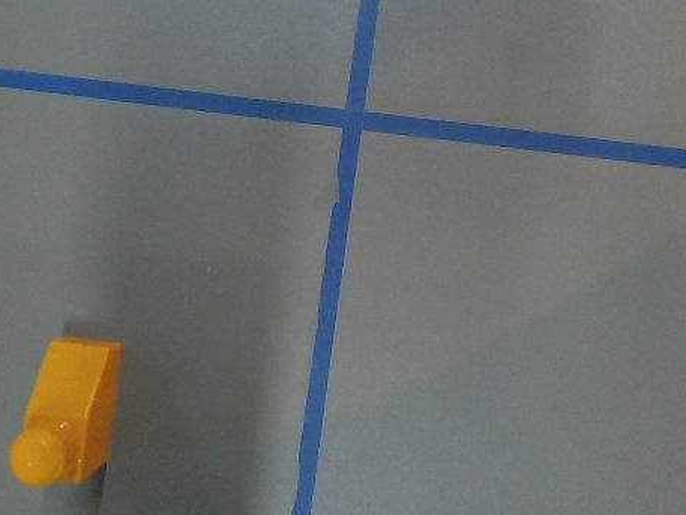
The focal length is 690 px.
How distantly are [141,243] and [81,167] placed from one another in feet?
0.17

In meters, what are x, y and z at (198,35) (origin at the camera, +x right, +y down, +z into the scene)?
(-0.076, -0.118, 0.361)

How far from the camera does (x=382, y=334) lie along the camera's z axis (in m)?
0.36

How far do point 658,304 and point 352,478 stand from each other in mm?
179

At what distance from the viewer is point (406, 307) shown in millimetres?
361

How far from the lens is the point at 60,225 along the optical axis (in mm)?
364

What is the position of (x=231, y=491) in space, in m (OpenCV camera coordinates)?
(-0.058, 0.122, 0.365)

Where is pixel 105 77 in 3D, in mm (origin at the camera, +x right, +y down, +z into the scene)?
(-127, -96, 363)

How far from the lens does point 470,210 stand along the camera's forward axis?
1.182ft

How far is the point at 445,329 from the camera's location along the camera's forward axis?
0.36 m

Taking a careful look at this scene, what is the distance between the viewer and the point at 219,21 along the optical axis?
361 millimetres

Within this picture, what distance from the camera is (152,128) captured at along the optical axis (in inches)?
14.27

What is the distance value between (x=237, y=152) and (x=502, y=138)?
138 mm

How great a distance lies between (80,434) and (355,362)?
138mm

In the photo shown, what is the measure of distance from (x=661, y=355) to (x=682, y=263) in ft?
0.16

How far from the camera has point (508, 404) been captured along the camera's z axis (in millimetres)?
361

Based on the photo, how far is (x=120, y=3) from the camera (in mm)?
362

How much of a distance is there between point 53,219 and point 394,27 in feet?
0.68
